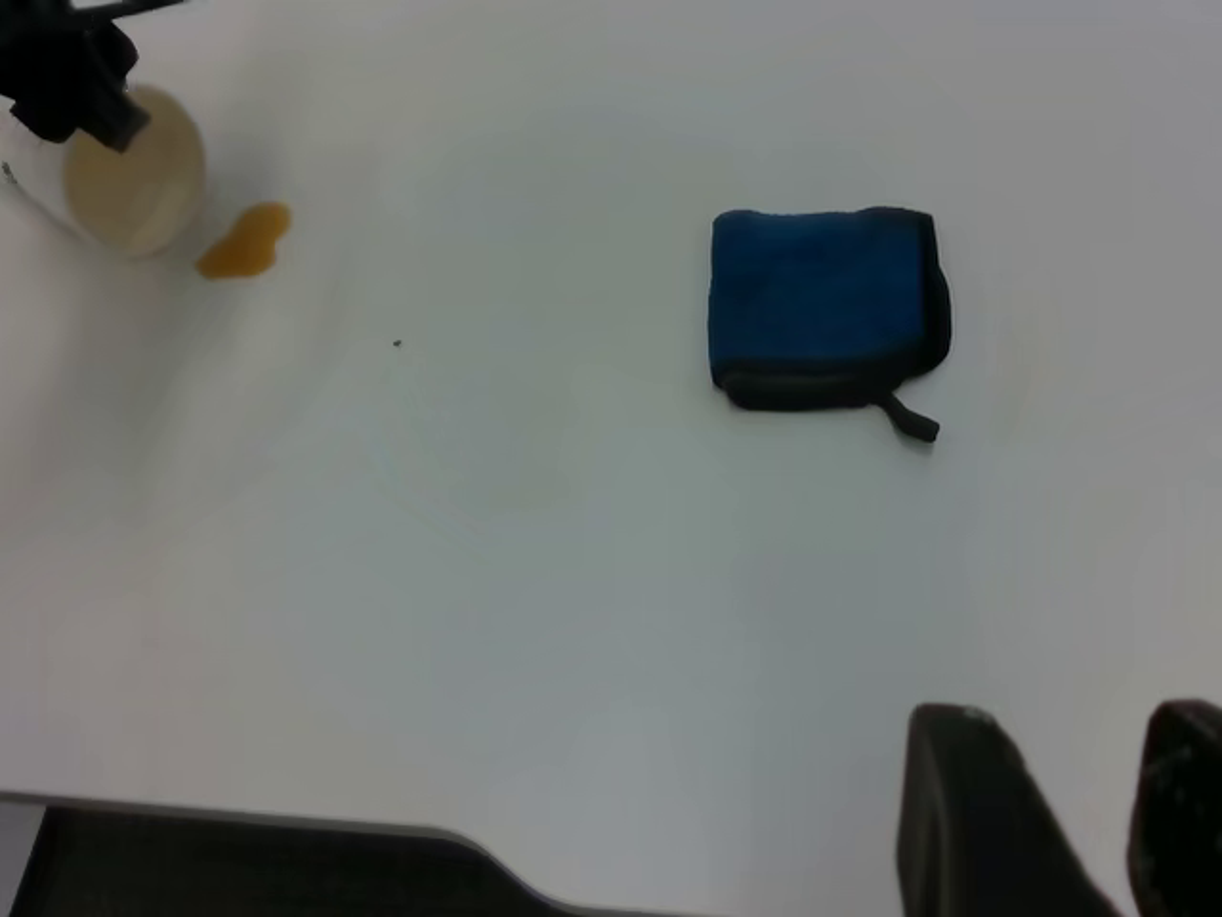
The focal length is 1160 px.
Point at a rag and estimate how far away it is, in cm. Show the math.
Pixel: (825, 306)
Opposite edges: (708, 317), (950, 326)
Apparent span = sqrt((950 - 708)**2 + (326 - 317)**2) = 242 px
Physical span ~ 11.7 cm
Distance from the camera = focal length * physical span / apparent span = 1160 * 11.7 / 242 = 56.1 cm
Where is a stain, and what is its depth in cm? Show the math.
Pixel: (245, 243)
Opposite edges: (218, 279), (288, 206)
Apparent span = sqrt((288 - 218)**2 + (279 - 206)**2) = 101 px
Physical span ~ 5.8 cm
Distance from the camera = focal length * physical span / apparent span = 1160 * 5.8 / 101 = 66.6 cm
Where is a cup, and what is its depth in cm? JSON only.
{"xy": [123, 172], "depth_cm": 59.6}
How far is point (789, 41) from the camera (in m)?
0.699
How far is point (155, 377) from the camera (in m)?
0.593
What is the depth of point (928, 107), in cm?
66.3
